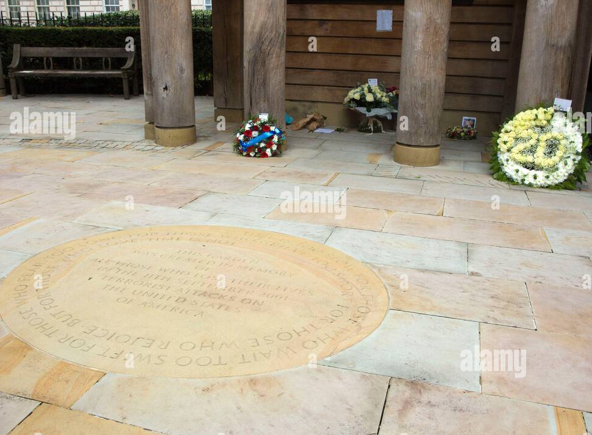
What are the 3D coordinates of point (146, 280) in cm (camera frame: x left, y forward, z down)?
(99, 373, 42)

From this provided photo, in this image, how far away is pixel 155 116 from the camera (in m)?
8.49

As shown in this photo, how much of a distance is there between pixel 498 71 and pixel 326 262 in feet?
21.2

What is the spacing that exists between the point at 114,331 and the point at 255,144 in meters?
4.75

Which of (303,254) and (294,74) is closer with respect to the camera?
(303,254)

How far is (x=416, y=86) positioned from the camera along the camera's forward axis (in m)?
6.94

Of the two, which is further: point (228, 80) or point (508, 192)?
point (228, 80)

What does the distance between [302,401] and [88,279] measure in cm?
189

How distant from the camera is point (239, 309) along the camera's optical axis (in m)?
3.33

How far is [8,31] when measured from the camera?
14.7m

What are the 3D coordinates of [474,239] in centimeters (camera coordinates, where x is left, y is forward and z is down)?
(-152, 472, 19)

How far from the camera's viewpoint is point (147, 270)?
12.8ft

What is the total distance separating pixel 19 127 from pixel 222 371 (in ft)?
28.3

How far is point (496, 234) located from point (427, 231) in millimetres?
599

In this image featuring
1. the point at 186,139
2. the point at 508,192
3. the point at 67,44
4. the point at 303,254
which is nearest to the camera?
the point at 303,254

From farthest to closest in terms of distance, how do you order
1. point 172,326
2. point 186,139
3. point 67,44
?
point 67,44 > point 186,139 > point 172,326

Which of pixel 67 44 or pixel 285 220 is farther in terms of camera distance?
pixel 67 44

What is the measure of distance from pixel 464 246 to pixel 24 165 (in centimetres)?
545

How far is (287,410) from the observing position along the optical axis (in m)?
2.47

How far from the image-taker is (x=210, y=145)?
8426mm

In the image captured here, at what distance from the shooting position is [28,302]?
3417 mm

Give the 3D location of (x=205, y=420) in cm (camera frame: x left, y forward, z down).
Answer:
(39, 240, 88)

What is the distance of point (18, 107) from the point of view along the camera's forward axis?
12264mm
